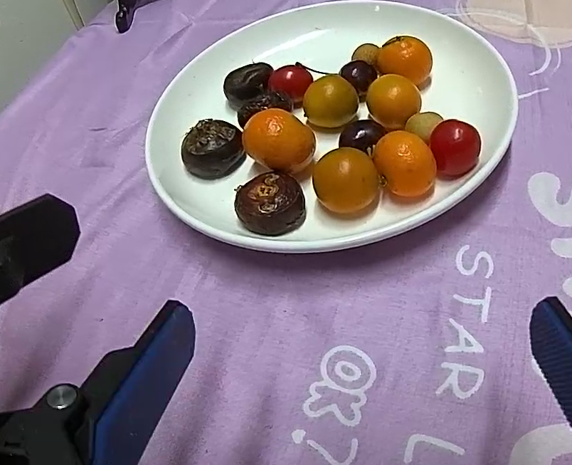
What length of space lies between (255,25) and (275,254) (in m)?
0.221

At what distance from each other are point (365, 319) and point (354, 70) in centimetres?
17.8

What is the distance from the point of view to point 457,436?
0.169 metres

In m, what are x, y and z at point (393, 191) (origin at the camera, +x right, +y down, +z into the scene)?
(0.059, -0.022, 0.233)

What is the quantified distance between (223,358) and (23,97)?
1.530 ft

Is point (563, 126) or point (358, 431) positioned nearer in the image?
point (358, 431)

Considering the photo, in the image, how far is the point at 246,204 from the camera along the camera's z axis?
0.241 meters

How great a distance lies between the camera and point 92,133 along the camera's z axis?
0.373 metres

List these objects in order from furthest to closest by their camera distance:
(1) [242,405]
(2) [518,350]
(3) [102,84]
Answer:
1. (3) [102,84]
2. (1) [242,405]
3. (2) [518,350]

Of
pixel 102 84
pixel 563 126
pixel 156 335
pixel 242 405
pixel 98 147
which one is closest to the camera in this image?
pixel 156 335

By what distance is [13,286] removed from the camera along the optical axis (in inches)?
3.44

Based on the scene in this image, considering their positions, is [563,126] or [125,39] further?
[125,39]

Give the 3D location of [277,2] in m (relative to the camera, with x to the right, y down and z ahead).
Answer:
(-0.019, -0.265, 0.461)

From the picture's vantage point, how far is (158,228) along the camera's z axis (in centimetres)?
28.5

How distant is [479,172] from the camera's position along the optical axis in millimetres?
207

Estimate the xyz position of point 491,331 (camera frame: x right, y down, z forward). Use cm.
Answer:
(9.8, 5.1, 19.3)

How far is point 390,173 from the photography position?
8.93 inches

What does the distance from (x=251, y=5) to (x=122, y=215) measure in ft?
1.047

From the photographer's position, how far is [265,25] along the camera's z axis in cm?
35.8

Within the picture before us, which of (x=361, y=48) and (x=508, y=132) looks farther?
(x=361, y=48)

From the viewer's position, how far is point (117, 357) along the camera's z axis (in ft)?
0.303

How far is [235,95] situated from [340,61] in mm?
96

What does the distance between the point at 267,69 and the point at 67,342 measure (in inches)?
9.34
